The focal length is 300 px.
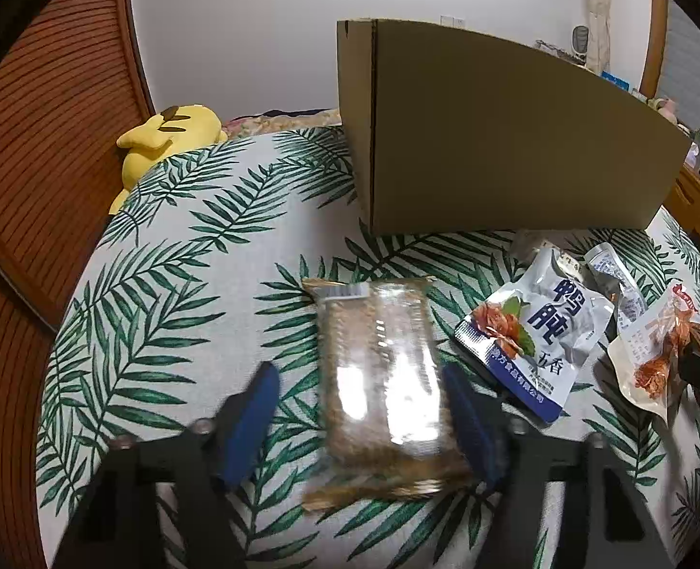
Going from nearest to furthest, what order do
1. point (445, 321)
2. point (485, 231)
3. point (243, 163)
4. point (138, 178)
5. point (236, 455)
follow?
point (236, 455)
point (445, 321)
point (485, 231)
point (243, 163)
point (138, 178)

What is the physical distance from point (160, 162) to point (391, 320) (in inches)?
12.84

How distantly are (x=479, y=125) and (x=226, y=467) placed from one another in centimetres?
16.6

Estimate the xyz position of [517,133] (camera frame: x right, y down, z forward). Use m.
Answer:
(0.086, -0.079, 0.121)

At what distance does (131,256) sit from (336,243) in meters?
0.156

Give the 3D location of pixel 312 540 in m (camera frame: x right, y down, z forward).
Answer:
(-0.015, 0.096, 0.079)

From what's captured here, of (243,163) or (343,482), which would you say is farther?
(243,163)

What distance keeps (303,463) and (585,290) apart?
159mm

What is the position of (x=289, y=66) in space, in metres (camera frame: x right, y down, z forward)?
(-0.373, -1.303, 1.397)

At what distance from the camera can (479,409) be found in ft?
0.264

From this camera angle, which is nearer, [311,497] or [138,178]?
[311,497]

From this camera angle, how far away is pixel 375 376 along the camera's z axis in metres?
0.104

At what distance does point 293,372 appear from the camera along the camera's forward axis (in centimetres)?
12.5

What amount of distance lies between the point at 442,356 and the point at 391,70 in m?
0.127

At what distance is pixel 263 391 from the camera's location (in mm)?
92

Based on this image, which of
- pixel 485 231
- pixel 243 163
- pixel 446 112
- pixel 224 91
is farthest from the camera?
pixel 224 91

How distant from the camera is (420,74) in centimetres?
9.9

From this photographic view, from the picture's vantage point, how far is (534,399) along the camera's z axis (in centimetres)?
10.8

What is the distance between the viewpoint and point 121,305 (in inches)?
5.90

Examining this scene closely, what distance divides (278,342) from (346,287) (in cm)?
4.1

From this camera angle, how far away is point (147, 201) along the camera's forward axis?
8.97 inches

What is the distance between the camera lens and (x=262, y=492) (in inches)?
3.62
